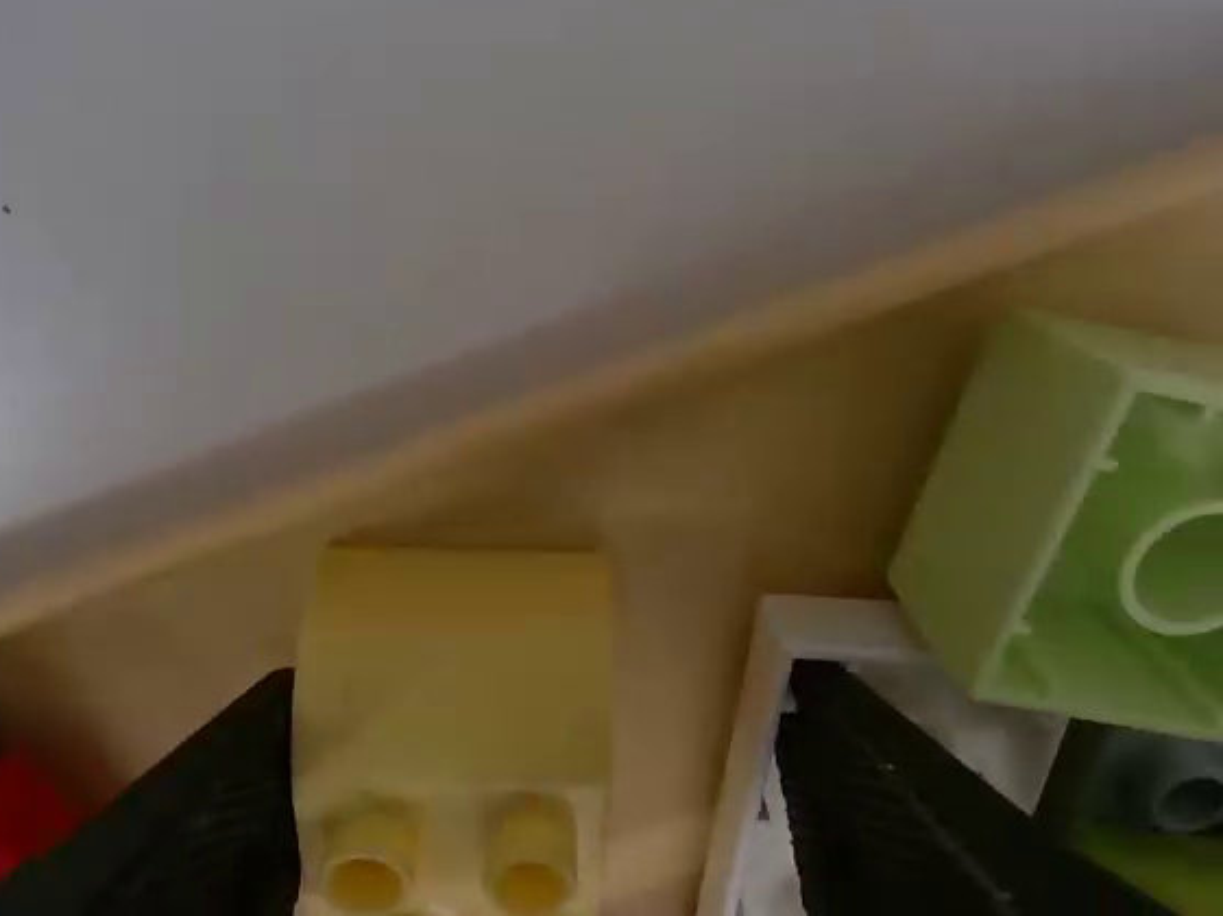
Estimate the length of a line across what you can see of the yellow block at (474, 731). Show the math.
Actual size ≈ 2.7 cm
Endpoints: (295, 731), (609, 731)
Apparent size = 609 − 295 = 314 px
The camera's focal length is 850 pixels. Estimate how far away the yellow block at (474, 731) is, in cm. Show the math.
Depth = focal length × actual size / apparent size = 850 × 2.7 / 314 = 7.3 cm
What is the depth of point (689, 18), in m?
0.08
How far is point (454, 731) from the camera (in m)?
0.07
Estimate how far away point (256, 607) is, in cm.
10.3
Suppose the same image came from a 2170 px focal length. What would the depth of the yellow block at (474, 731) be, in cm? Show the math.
Depth = focal length × actual size / apparent size = 2170 × 2.7 / 314 = 18.7 cm
